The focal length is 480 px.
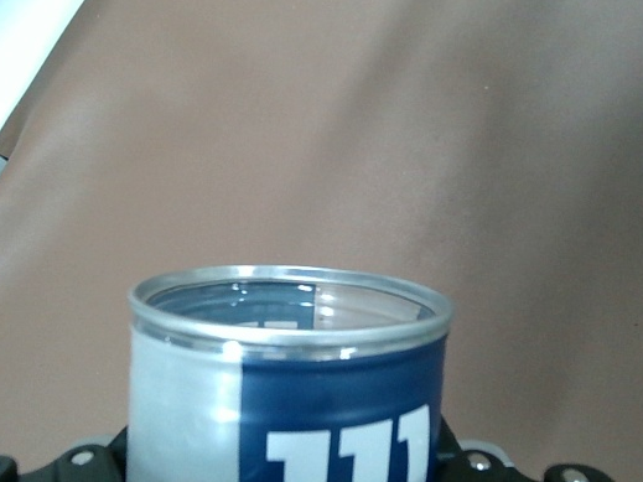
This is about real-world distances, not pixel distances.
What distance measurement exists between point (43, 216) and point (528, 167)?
1.367 ft

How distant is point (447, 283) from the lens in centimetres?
36.6

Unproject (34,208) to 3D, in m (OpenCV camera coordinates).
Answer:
(-0.259, -0.029, 0.432)

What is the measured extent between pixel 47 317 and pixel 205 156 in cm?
19.4

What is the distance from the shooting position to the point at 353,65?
0.42 metres

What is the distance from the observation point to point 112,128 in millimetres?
441

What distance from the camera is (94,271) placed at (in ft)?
1.36

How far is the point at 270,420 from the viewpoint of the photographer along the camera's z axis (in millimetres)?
99

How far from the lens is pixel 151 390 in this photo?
0.11 metres

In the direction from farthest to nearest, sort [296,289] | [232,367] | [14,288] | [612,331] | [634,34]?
1. [14,288]
2. [634,34]
3. [612,331]
4. [296,289]
5. [232,367]

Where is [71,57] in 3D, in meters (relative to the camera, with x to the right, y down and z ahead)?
(-0.242, -0.178, 0.464)

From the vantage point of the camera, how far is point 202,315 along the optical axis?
0.16 meters

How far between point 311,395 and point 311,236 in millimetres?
293

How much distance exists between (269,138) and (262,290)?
26.8cm

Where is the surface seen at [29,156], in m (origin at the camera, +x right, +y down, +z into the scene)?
(-0.271, -0.078, 0.444)

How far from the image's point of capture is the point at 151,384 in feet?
0.36

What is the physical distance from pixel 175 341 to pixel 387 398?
0.05 m

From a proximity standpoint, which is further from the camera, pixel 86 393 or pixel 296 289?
pixel 86 393

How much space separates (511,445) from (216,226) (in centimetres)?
28.1

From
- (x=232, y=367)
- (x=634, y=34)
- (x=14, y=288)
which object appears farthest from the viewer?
(x=14, y=288)

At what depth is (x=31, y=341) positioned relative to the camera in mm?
412

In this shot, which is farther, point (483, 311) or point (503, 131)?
point (503, 131)
